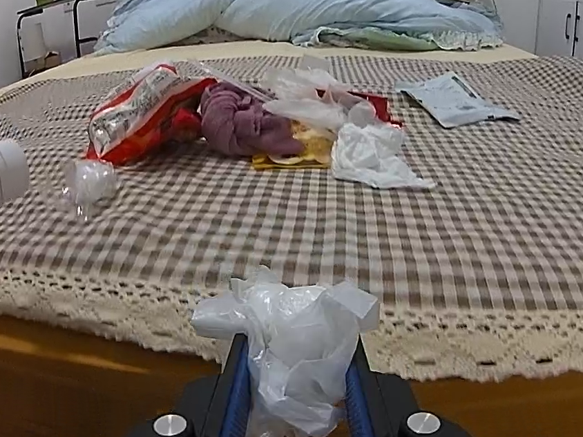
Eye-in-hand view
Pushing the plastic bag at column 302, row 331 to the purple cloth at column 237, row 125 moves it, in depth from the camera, farther
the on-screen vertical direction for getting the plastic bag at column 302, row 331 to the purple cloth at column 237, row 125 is up
